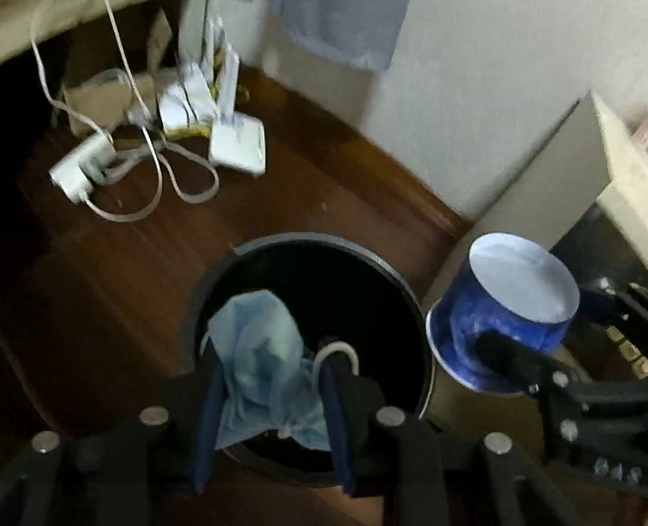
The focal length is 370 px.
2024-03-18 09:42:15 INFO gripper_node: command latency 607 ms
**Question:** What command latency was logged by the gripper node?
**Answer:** 607 ms

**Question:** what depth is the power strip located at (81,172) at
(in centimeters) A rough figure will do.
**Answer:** Close to 54 centimeters.

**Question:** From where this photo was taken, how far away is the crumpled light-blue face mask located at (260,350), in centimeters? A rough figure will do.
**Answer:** The camera is 11 centimeters from the crumpled light-blue face mask located at (260,350).

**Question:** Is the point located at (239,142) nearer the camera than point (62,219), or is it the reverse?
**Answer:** point (62,219)

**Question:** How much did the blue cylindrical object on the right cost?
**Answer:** The photo gives no way to tell its price.

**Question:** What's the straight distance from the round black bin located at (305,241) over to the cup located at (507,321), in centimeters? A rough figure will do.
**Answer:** Just about 25 centimeters.

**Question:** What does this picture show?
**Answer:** Black robotic grippers hold a crumpled light blue item over a round black bin and a blue and white cylindrical object to the right, with white cables and devices on the floor behind.

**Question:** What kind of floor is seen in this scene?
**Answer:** It is a dark reddish-brown wood-look floor.

